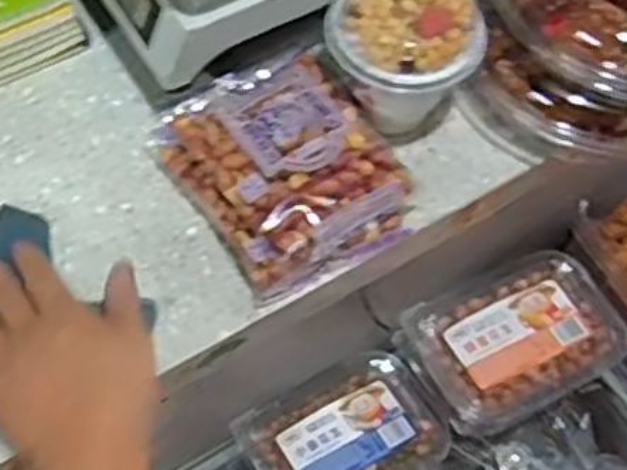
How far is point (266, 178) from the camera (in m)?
0.545
